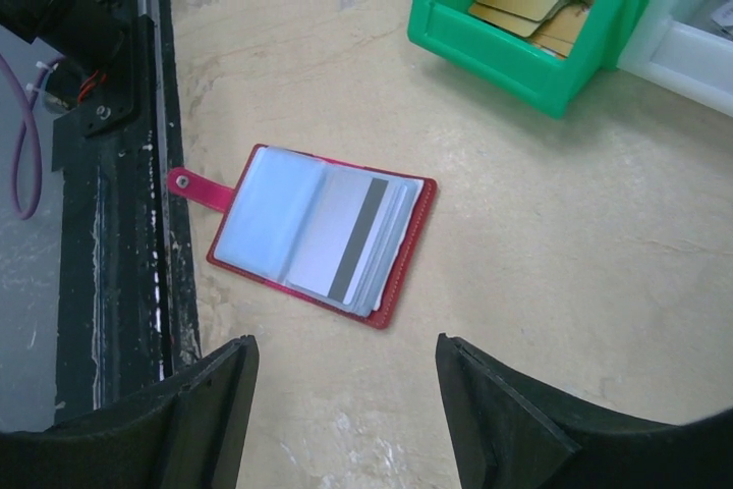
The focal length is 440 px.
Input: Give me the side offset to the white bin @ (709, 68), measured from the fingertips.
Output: 178 millimetres to the right
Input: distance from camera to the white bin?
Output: ~216 millimetres
